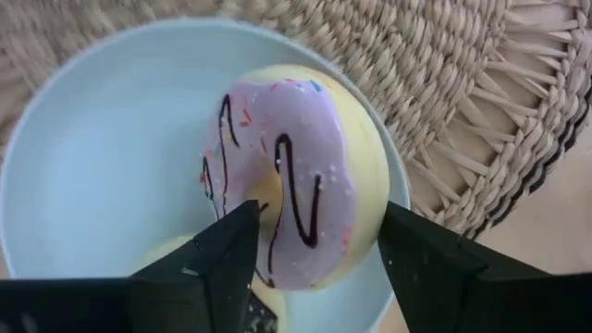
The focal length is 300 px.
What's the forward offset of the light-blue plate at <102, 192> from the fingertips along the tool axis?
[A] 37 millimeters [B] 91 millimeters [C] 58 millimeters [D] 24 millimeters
[A]
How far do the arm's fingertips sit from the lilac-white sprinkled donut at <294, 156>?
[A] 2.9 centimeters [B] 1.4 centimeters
[A]
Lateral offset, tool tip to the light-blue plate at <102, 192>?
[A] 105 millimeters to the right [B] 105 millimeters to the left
[B]
